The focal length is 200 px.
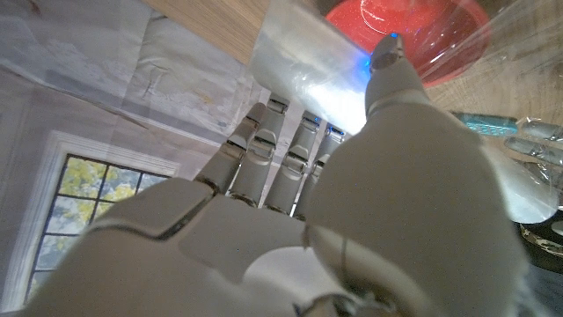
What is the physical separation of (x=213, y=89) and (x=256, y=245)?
0.48 metres

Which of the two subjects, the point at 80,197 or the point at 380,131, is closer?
the point at 380,131

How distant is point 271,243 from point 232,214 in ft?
0.06

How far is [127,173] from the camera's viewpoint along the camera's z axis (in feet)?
1.27

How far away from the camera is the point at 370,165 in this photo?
57 mm

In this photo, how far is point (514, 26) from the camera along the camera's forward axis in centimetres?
20.5

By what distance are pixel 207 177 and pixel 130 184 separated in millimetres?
402

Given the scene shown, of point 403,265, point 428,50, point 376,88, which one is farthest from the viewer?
point 428,50

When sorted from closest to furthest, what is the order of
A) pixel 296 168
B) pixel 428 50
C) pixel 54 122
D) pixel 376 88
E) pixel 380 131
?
pixel 380 131
pixel 376 88
pixel 296 168
pixel 428 50
pixel 54 122

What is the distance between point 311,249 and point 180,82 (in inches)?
18.73

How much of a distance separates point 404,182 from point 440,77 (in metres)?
0.26

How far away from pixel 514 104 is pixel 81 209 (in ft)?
2.55

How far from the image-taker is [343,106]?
12.5cm

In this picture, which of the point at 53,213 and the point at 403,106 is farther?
the point at 53,213

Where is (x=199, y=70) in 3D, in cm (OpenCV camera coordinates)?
(-19.5, -20.0, 44.3)

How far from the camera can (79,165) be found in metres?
0.35

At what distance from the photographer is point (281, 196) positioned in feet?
0.40

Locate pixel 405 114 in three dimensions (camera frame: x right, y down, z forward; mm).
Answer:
(42, -16, 67)

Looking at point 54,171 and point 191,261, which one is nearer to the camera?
point 191,261

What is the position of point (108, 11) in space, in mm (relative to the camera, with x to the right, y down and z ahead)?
(-315, -253, 348)

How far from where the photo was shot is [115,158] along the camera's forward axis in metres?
0.38

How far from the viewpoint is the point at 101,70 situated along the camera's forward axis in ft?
1.15

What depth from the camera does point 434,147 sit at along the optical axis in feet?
0.18
